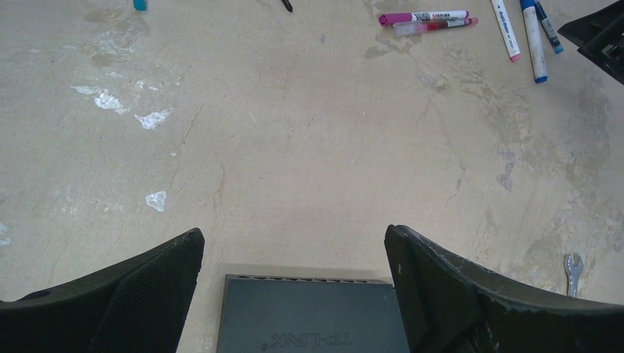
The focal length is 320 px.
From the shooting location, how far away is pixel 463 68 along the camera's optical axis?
414mm

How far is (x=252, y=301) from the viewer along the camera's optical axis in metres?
0.263

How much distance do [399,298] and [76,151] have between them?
26.3 centimetres

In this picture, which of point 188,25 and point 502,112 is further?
point 502,112

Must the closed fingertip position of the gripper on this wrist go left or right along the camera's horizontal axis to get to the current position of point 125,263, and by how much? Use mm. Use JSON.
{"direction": "left", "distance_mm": 53}

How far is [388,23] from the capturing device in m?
0.368

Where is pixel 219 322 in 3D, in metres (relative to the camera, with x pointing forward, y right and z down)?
(0.268, -0.083, 0.122)

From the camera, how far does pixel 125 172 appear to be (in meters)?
0.259

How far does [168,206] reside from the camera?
0.268 m

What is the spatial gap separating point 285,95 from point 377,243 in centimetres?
18.3

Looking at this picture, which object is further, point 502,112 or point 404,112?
point 502,112

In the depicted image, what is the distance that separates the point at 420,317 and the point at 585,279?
0.510 meters

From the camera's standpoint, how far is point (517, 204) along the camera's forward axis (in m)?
0.423

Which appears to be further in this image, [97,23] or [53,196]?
[97,23]

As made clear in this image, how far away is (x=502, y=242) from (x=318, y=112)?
11.43 inches

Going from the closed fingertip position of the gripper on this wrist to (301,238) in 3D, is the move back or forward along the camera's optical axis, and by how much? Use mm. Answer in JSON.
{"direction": "forward", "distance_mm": 159}

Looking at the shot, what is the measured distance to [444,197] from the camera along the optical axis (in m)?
0.378

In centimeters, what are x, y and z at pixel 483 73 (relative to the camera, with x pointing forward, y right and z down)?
(42.8, 22.7, -14.5)

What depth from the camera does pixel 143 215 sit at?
0.260m

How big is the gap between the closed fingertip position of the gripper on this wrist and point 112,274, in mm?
78

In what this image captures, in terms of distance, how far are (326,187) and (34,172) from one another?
24.0cm

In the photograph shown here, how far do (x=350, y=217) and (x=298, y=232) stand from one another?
0.059 meters

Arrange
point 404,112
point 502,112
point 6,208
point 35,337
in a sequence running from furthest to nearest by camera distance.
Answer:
point 502,112, point 404,112, point 6,208, point 35,337

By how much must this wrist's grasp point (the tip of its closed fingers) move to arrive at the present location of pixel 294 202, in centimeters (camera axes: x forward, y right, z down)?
(16.1, -1.4, -0.1)

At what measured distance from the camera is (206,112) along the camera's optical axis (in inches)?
11.33

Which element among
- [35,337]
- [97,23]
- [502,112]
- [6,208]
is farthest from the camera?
[502,112]

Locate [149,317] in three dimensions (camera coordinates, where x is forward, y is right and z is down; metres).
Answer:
(0.096, -0.051, 0.042)
